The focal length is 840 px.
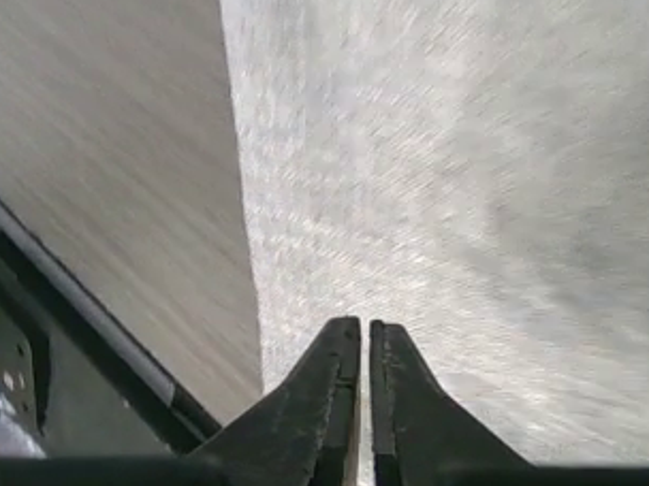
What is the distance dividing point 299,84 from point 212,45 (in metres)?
0.038

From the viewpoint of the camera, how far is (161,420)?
1.139ft

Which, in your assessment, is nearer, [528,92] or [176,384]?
[528,92]

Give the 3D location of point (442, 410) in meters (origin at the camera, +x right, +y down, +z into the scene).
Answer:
(0.014, 0.020, 0.098)

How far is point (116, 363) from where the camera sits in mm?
365

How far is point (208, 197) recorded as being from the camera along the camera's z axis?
258 mm

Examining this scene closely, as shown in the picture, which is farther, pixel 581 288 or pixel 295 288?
pixel 295 288

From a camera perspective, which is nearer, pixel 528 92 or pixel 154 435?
pixel 528 92

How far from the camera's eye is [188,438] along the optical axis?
34.0 centimetres

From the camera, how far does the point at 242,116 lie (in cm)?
22.7

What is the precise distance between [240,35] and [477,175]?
0.260ft

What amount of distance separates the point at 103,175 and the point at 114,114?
0.097 ft

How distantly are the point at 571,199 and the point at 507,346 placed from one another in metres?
0.041

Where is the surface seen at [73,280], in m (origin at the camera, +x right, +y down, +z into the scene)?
(-0.107, 0.016, 0.363)

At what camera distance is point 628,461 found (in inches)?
6.60

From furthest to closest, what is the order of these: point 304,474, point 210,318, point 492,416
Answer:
point 210,318
point 492,416
point 304,474

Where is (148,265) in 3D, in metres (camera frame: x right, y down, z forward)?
(-0.062, 0.008, 0.303)

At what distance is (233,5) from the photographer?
212 mm

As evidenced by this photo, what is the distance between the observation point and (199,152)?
0.828 ft

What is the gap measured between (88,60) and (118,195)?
4.8 cm

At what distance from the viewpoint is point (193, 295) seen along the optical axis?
286 mm

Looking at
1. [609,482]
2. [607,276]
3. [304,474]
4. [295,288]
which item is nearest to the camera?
[609,482]

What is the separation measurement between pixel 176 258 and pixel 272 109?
8.9cm
